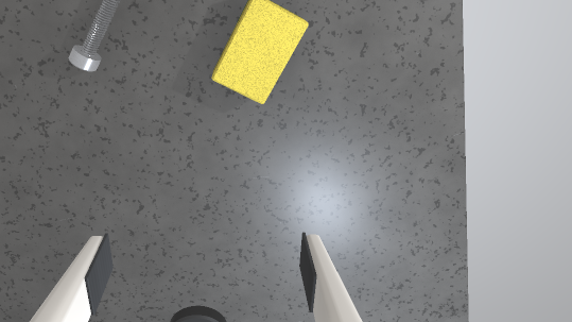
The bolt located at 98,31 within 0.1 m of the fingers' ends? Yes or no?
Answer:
No.
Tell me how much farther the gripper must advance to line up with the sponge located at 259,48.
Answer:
0.285 m.
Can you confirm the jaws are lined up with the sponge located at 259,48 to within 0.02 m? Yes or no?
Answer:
No.
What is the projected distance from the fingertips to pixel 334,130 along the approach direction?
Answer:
0.318 m.
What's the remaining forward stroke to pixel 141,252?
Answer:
0.317 m.
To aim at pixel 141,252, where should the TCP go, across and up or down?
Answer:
Left by 0.119 m, then down by 0.268 m.
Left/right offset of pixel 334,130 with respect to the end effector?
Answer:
Right by 0.134 m.
